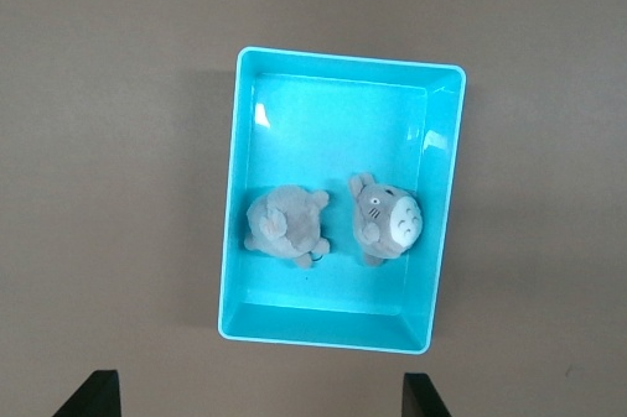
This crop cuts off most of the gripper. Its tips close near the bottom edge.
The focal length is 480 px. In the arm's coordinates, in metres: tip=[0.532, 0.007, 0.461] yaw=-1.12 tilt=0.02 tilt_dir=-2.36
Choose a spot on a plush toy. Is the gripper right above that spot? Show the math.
Plush toy: pixel (283, 217)
Where the gripper would land: (280, 238)
Error right in the picture ≈ 0.003 m
Error up in the picture ≈ 0.023 m
Picture right, in the arm's axes = (cos(yaw), sin(yaw)) = (cos(-1.12), sin(-1.12)) = (0.436, -0.900)
Picture up, in the arm's axes = (-sin(yaw), cos(yaw)) = (0.900, 0.436)
Move = error right × picture right + error up × picture up = 0.003 × (0.436, -0.900) + 0.023 × (0.900, 0.436) = (0.022, 0.007) m
Target = tip + move = (0.532, 0.007) + (0.022, 0.007) = (0.554, 0.014) m
Distance to move = √(0.022² + 0.007²) = 0.023 m
Lined up (within 0.02 m)? 0.023 ≥ 0.02, so no
